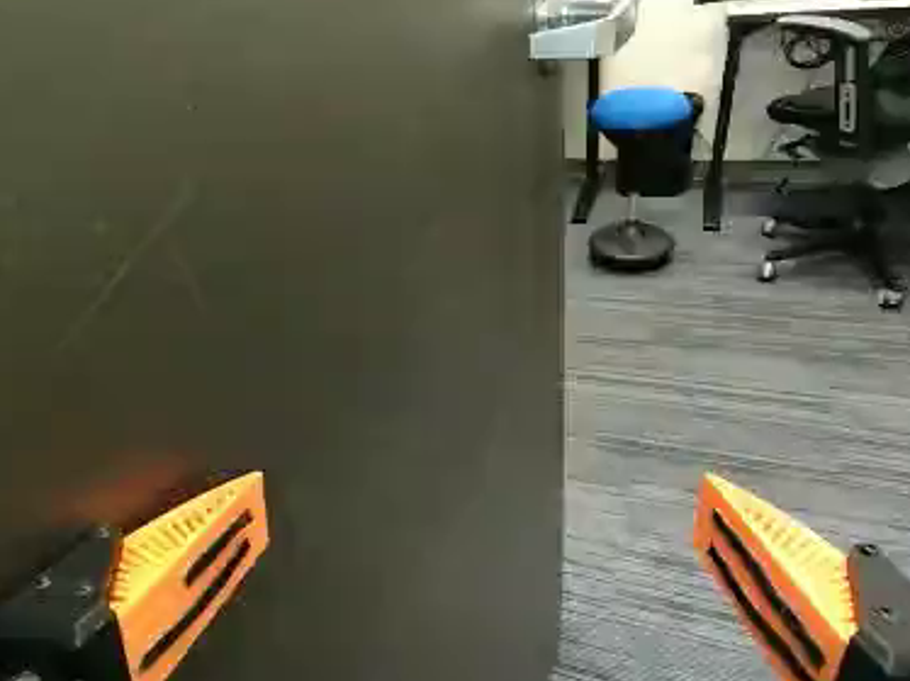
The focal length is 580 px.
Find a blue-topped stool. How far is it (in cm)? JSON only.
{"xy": [648, 125], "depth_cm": 183.2}
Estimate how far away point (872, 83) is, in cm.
157.8
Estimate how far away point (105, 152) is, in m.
0.145
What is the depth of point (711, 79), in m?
2.599
